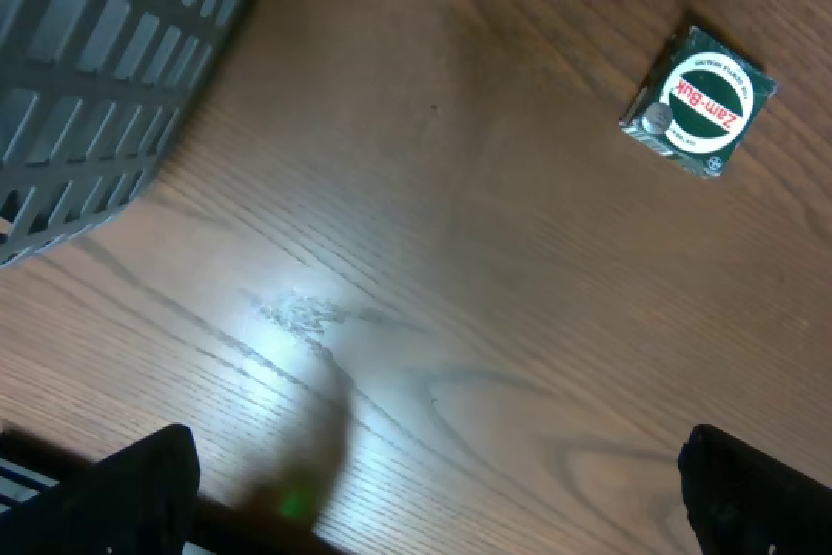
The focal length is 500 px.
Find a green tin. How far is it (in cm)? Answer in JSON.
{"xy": [703, 94], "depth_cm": 28.6}
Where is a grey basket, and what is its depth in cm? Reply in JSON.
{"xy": [70, 74], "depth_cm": 15.7}
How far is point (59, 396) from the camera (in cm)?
34.1
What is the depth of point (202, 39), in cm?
23.5
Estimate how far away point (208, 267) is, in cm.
32.4
